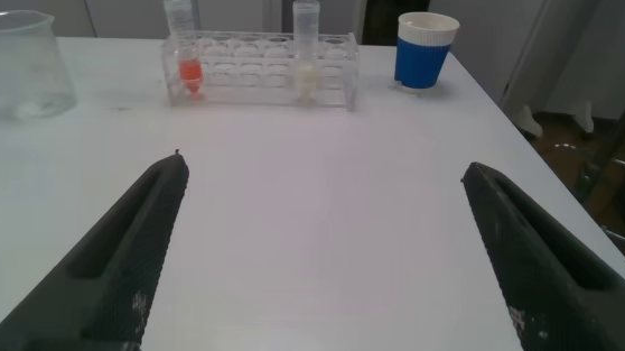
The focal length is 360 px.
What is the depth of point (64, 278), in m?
0.074
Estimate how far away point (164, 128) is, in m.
0.423
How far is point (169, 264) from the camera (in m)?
0.275
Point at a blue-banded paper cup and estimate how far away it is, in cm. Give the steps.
Position in the image: (428, 29)
Edge pixels: (423, 88), (429, 12)
Apparent size = √((429 - 423)² + (88 - 12)²) = 76 px
Actual size ≈ 10.3 cm
Depth = focal length · actual size / apparent size = 360 · 10.3 / 76 = 48.8 cm
